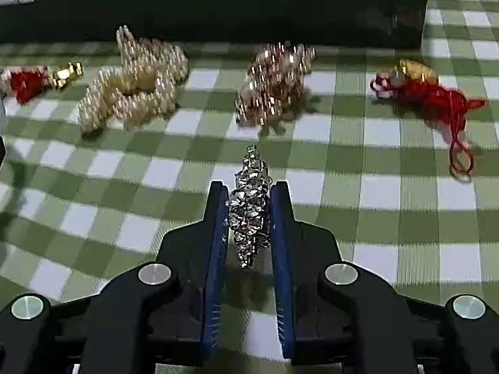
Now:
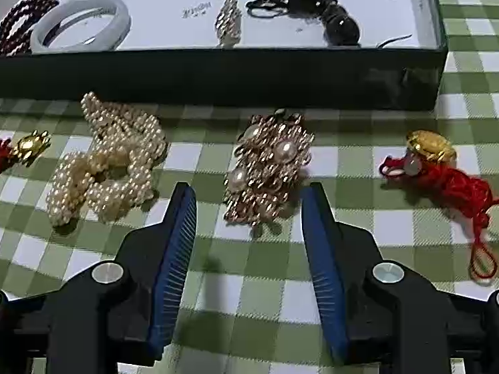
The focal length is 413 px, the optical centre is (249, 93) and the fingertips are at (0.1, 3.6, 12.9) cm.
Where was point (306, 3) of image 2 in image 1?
out of view
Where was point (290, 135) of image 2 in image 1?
[295, 51]
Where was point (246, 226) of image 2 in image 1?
[254, 127]
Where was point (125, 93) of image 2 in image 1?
[153, 31]
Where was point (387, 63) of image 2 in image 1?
[377, 2]
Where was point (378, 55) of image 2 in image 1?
out of view
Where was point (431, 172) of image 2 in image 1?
[415, 86]
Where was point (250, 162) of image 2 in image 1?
[259, 75]
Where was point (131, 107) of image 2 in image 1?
[159, 42]
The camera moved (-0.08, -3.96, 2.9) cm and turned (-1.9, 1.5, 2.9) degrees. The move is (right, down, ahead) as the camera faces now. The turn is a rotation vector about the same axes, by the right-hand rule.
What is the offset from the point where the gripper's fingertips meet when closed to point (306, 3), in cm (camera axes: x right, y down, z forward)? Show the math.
In image 1: out of view, so can't triangulate
Depth by eye ~ 22.3 cm
Right of the camera ~ 3.2 cm
Down from the camera ~ -5.0 cm
Offset = (right, down, depth) - fingertips = (3.2, -5.0, 22.3) - (0.1, 3.6, 12.9) = (3.1, -8.6, 9.4) cm
Would closing now pinch that exact spot? no
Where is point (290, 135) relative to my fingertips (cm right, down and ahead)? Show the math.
In image 1: (295, 51)
Lens distortion: small
With the camera's turn undone = (295, 51) rotated by (1.9, -1.5, -2.9) degrees = (282, 35)
Parallax in y = 35 - 135 = -100 px
Pixels from centre = 35 - 93 = -58 px
Depth = (focal length * move down - pixels from centre * move ahead) / parallax = (413 * (-3.96) - (-58) * 2.9) / (-100) = (-1635.48 - (-168.2)) / (-100) = -1467.28 / (-100) = 14.7 cm
Right of the camera = (x - centre x) * depth / focal length = (290 - 249) * 14.7 / 413 = 1.5 cm
Down from the camera = (y - centre y) * depth / focal length = (135 - 93) * 14.7 / 413 = 1.5 cm
Offset = (right, down, depth) - fingertips = (1.5, 1.5, 14.7) - (0.1, 3.6, 12.9) = (1.4, -2.1, 1.8) cm
Would closing now pinch that exact spot? no
